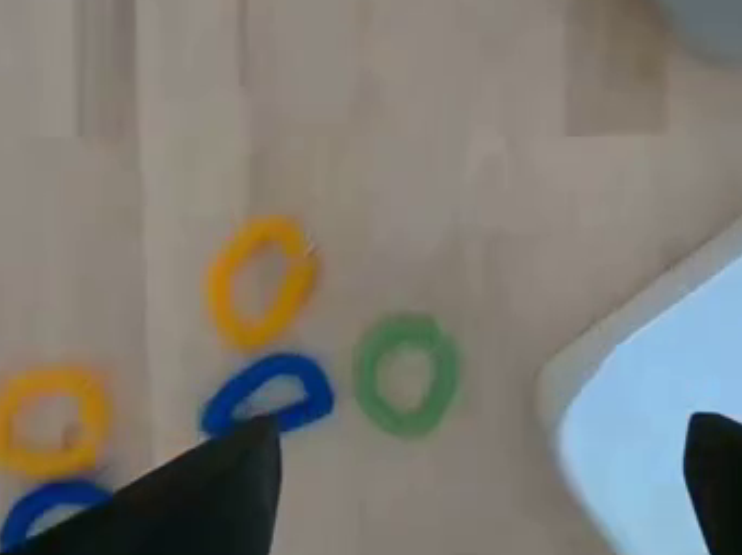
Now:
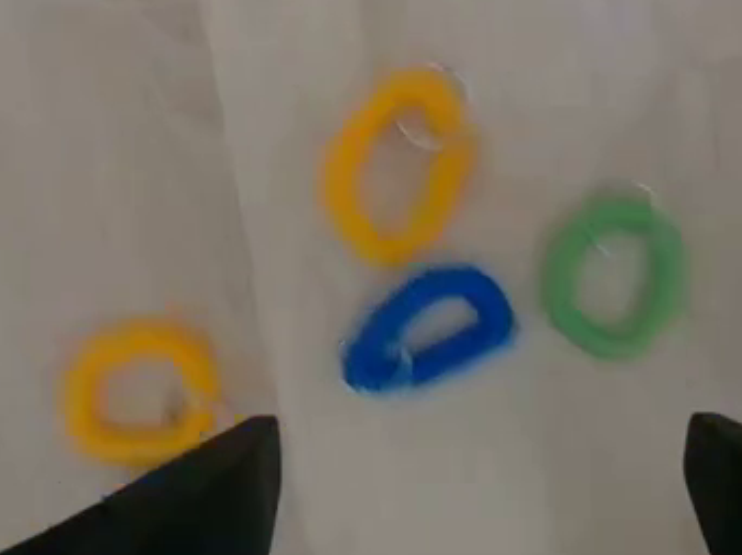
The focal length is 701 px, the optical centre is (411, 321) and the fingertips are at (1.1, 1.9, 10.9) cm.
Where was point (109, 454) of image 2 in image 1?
[16, 469]
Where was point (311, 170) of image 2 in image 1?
[198, 274]
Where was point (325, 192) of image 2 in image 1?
[206, 291]
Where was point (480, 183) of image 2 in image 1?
[317, 298]
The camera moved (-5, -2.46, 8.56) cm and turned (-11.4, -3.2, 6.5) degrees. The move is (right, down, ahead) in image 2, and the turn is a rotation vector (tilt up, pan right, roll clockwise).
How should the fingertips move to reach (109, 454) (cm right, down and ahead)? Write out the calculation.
Match in image 1: (16, 469)
Lens distortion: small
Corrected for the turn = (16, 469) rotated by (11.4, 3.2, -6.5) degrees = (86, 364)
Shift in y = 364 - 454 = -90 px
Pixels from centre = 364 - 321 = 43 px
Depth = (focal length * move down - pixels from centre * move ahead) / shift = (701 * (-2.46) - 43 * 8.56) / (-90) = (-1724.46 - 368.08) / (-90) = -2092.54 / (-90) = 23.3 cm
Right of the camera = (x - centre x) * depth / focal length = (109 - 411) * 23.3 / 701 = -10.0 cm
Down from the camera = (y - centre y) * depth / focal length = (454 - 321) * 23.3 / 701 = 4.4 cm
Offset = (right, down, depth) - fingertips = (-10.0, 4.4, 23.3) - (1.1, 1.9, 10.9) = (-11.1, 2.5, 12.4) cm
Between the fingers? no
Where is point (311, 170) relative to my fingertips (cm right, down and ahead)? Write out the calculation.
Match in image 1: (198, 274)
Lens distortion: small
Corrected for the turn = (198, 274) rotated by (11.4, 3.2, -6.5) degrees = (222, 155)
Shift in x = 222 - 311 = -89 px
Pixels from centre = 222 - 411 = -189 px
Depth = (focal length * move right - pixels from centre * move ahead) / shift = (701 * (-5) - (-189) * 8.56) / (-89) = (-3505 - (-1617.84)) / (-89) = -1887.16 / (-89) = 21.2 cm
Right of the camera = (x - centre x) * depth / focal length = (311 - 411) * 21.2 / 701 = -3.0 cm
Down from the camera = (y - centre y) * depth / focal length = (170 - 321) * 21.2 / 701 = -4.6 cm
Offset = (right, down, depth) - fingertips = (-3.0, -4.6, 21.2) - (1.1, 1.9, 10.9) = (-4.1, -6.5, 10.3) cm
Between the fingers? no
